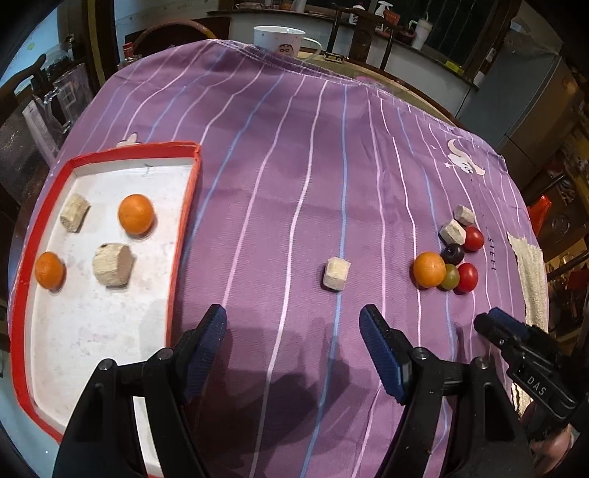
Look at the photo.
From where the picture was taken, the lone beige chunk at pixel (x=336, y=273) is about 6.6 inches away.
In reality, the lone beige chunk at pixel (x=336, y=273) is 0.7 inches wide.
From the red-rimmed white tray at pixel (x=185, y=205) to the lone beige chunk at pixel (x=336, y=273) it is 5.1 inches.
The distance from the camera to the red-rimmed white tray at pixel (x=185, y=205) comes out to 6.4 inches.
